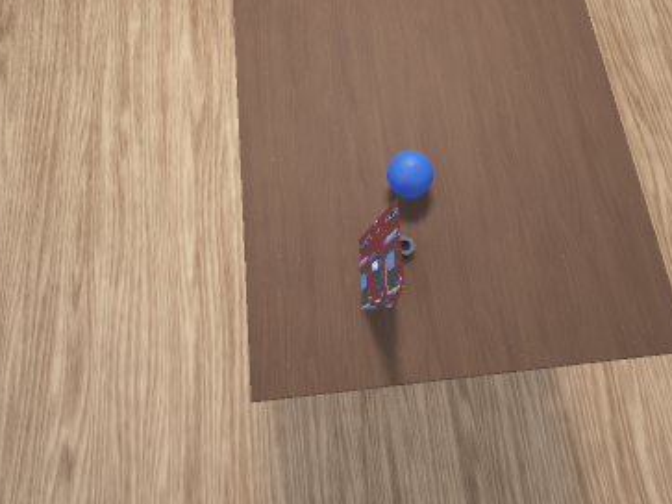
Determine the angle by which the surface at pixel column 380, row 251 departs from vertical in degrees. 16 degrees.
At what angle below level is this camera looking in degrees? 75 degrees.
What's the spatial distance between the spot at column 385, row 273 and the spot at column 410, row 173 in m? 0.159 meters.
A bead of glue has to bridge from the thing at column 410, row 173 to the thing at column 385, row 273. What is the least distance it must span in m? 0.056 meters.
